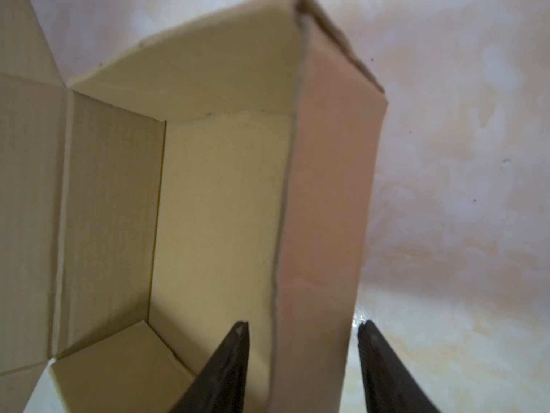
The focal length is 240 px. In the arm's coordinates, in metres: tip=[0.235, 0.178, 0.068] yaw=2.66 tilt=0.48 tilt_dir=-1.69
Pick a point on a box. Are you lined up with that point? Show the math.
Box: at (165, 184)
Going straight down, the gripper lands at: (299, 336)
Error right in the image ~ -0.107 m
Error up in the image ~ 0.057 m
Image right, in the arm's axes = (cos(yaw), sin(yaw)) = (cos(2.66), sin(2.66)) = (-0.886, 0.463)
Image up, in the arm's axes = (-sin(yaw), cos(yaw)) = (-0.463, -0.886)
Move = error right * image right + error up * image up = -0.107 * (-0.886, 0.463) + 0.057 * (-0.463, -0.886) = (0.068, -0.100) m
New position = tip + move = (0.235, 0.178) + (0.068, -0.100) = (0.303, 0.078) m
Length of the move = sqrt(0.068**2 + (-0.100)**2) = 0.121 m
Lined up (within 0.02 m)? 0.121 >= 0.02, so no
